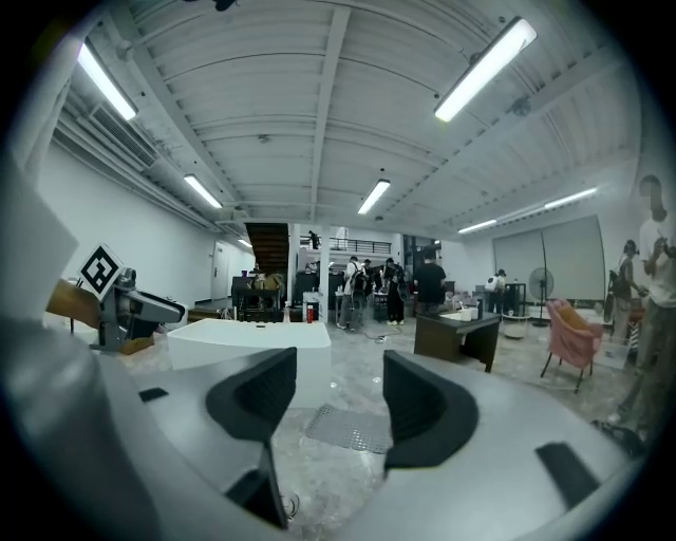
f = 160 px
Operator: Out of point (x=394, y=316) and point (x=300, y=386), which is closer in?
Robot: point (x=300, y=386)
Operator: For point (x=313, y=211) and point (x=407, y=205), whose distance to the camera is larger?
Robot: point (x=313, y=211)
Operator: Give the depth of point (x=357, y=164) relative to the camera. A rough figure will do.
Robot: about 7 feet
